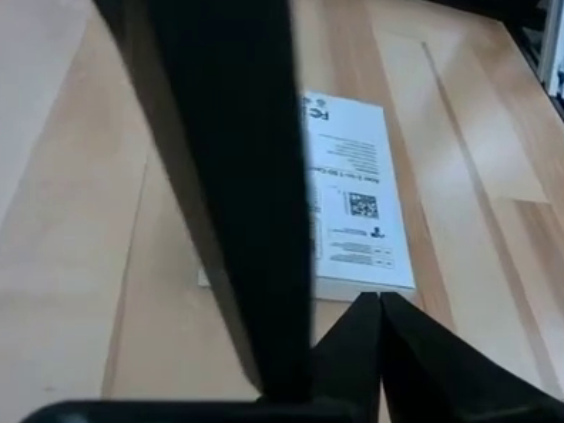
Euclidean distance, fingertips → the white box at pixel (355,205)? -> The distance from the fingertips to the white box is 10.0 centimeters.
